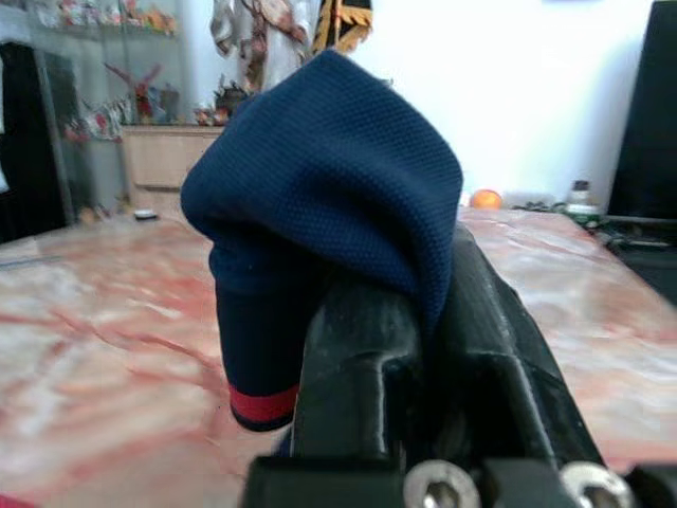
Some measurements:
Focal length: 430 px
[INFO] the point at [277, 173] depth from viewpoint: 60 millimeters
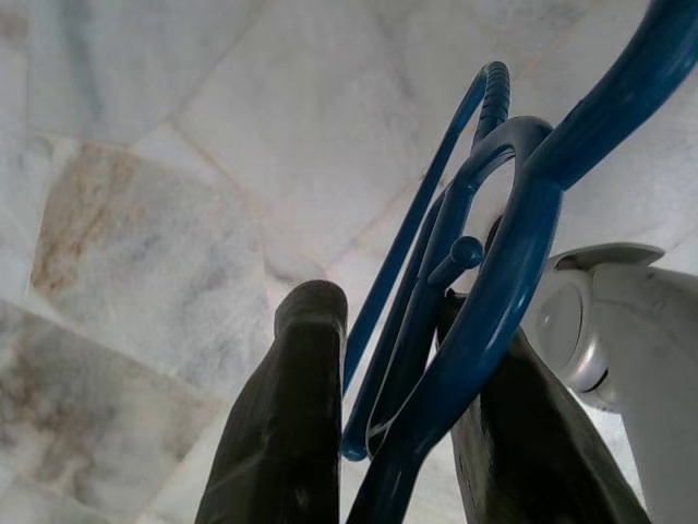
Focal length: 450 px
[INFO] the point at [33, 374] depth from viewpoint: 773 millimeters
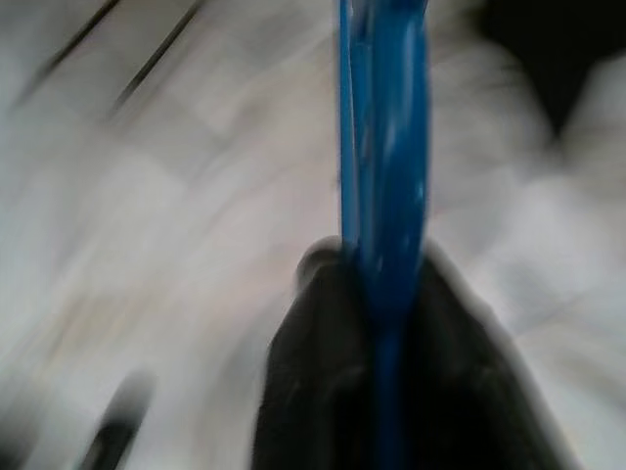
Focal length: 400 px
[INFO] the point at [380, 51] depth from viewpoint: 64 millimeters
